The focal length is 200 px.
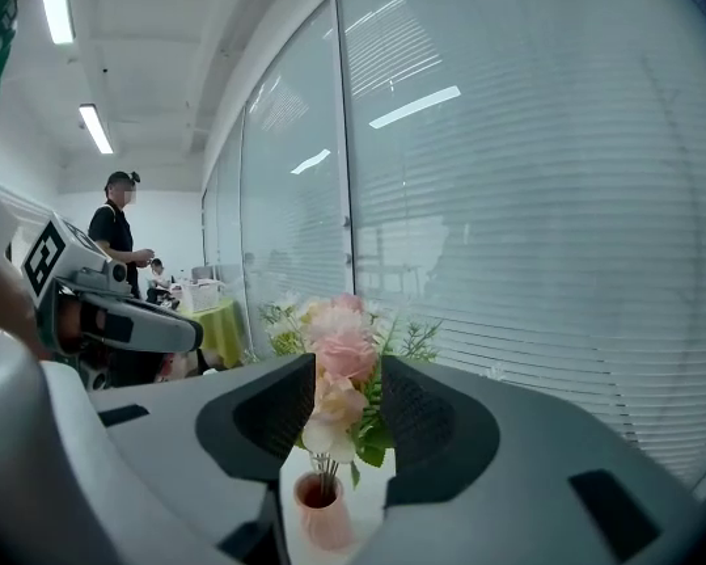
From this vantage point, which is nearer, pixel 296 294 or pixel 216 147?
pixel 296 294

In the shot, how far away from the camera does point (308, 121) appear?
0.60 meters

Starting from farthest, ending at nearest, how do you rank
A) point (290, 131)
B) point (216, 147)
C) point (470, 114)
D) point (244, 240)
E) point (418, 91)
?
point (216, 147), point (244, 240), point (290, 131), point (418, 91), point (470, 114)

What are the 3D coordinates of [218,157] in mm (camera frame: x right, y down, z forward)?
(-1684, -1517, 1884)

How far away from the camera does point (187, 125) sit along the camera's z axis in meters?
1.94

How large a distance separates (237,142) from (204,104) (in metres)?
1.75

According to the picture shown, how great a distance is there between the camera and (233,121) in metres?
1.32

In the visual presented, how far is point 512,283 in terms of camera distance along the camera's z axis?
308 mm

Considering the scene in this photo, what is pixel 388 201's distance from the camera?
46.0cm

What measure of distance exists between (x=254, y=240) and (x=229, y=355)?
3.405 ft

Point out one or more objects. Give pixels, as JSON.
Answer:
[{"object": "flowers", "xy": [341, 359]}]

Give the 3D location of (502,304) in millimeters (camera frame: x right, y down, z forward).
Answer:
(281, 47, 325)

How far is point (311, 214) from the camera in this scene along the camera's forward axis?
0.67m

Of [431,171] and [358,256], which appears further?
[358,256]

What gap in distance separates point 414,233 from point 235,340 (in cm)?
170.3

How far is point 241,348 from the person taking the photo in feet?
5.26

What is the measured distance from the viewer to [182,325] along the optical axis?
0.13 meters

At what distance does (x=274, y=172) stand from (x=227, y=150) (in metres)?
1.39
